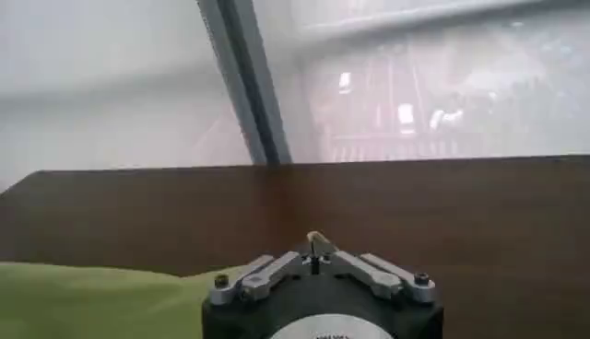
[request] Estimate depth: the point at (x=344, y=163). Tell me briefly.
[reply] The camera is separated from the point at (x=344, y=163) by 0.483 m.
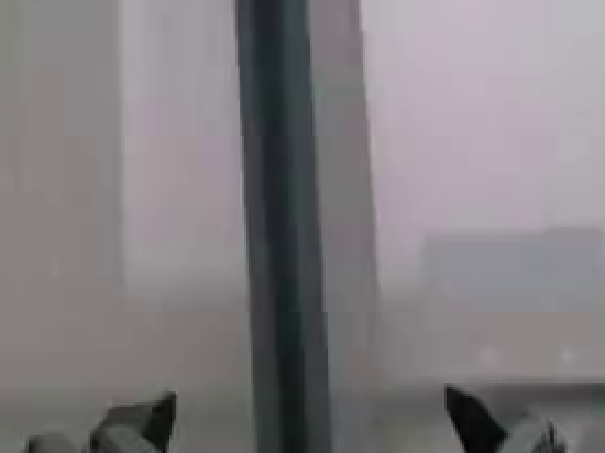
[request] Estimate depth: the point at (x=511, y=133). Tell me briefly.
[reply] The camera is separated from the point at (x=511, y=133) by 0.837 m.
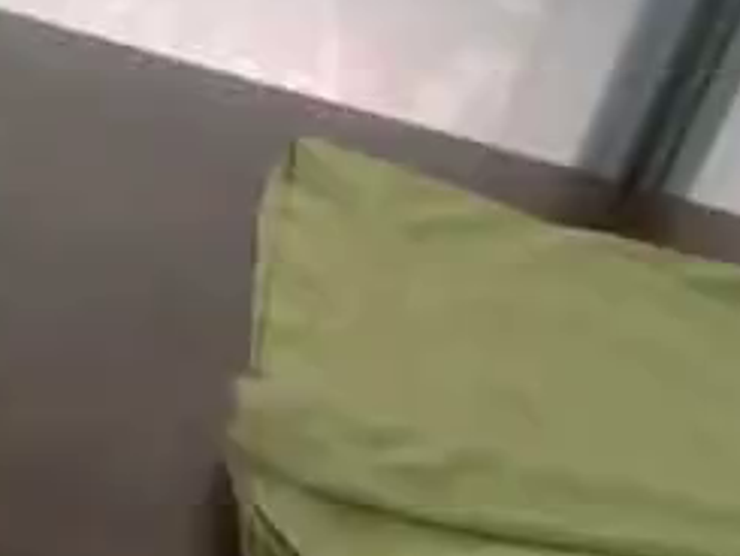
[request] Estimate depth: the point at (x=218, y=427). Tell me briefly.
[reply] The camera is separated from the point at (x=218, y=427) by 0.300 m.
